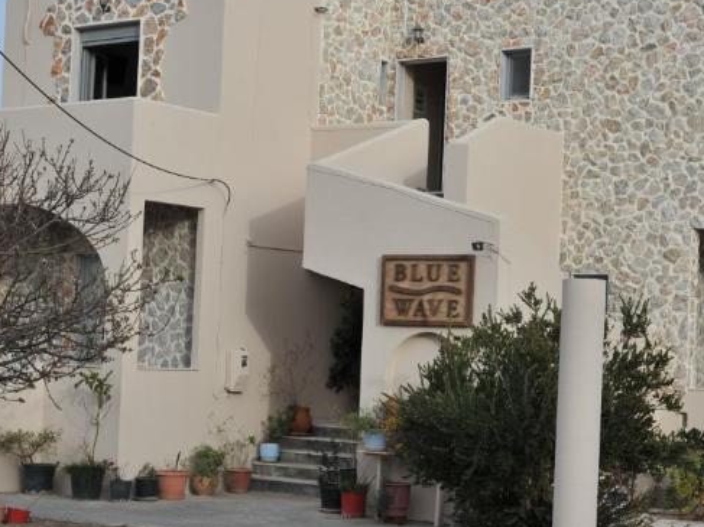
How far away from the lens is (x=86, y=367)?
1794 centimetres

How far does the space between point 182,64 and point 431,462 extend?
8707 millimetres

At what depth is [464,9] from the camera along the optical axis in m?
20.6

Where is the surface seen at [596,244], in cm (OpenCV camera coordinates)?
(316, -25, 1906)

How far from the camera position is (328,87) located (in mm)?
20768

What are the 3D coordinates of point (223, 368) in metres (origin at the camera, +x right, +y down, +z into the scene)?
(-1.63, 1.34, 18.95)

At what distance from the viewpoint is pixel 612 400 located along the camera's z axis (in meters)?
12.3

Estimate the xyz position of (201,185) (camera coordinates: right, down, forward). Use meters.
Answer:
(-1.86, -0.97, 18.67)

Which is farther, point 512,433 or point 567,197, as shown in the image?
point 567,197

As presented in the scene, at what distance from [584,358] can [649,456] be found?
367cm

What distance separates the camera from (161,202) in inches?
724

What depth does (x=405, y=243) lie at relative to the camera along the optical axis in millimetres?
17327

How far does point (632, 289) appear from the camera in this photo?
1872cm

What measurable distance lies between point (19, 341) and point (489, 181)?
7.55 metres

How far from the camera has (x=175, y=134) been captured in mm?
18297

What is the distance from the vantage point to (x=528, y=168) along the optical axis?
1878 cm

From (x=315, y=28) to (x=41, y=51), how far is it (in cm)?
386

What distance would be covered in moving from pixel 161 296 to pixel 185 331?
0.57 meters

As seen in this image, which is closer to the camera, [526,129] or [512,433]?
[512,433]

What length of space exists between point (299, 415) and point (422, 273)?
3.54 m
